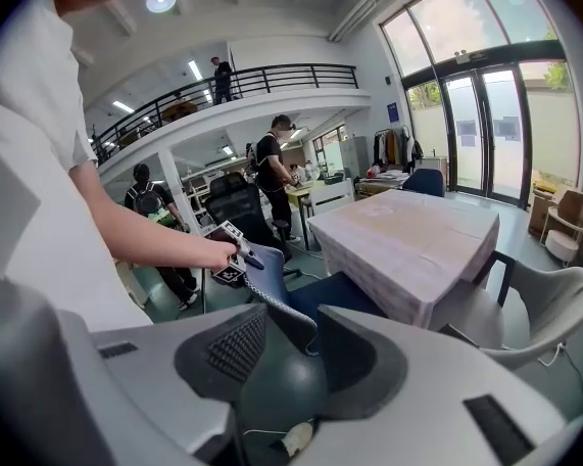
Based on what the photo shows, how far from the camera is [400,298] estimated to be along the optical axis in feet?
1.02

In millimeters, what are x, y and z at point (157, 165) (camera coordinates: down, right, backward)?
(-2029, -4002, -3568)

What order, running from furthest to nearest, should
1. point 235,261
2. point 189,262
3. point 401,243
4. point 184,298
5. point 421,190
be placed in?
point 184,298 → point 421,190 → point 401,243 → point 235,261 → point 189,262

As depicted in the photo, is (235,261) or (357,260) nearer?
(235,261)

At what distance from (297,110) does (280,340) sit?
4232 millimetres

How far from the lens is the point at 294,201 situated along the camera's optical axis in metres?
1.80

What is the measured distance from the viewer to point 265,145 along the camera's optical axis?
5.399ft

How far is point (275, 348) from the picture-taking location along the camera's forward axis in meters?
0.94

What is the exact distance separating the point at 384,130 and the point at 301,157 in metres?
2.88

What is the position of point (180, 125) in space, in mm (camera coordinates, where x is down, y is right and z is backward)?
(-2250, -2333, -2439)

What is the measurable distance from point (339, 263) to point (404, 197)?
58.7 cm

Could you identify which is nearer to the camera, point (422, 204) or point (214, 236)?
point (214, 236)

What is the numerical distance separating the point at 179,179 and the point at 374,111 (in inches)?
201.69

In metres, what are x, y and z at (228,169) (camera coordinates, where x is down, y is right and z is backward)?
(-1.695, -1.684, -3.782)

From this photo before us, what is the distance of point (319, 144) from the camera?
5052 mm

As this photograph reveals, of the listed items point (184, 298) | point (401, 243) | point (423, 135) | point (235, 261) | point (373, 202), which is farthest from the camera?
point (423, 135)

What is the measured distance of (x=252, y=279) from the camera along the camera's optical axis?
40.5 cm

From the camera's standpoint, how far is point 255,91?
2866mm

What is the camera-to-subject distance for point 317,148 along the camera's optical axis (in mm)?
5118

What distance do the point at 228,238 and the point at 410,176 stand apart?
165.6 centimetres

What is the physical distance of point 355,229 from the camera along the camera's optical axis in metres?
0.60

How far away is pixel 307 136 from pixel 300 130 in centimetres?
42.7

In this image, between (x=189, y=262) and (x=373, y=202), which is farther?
(x=373, y=202)
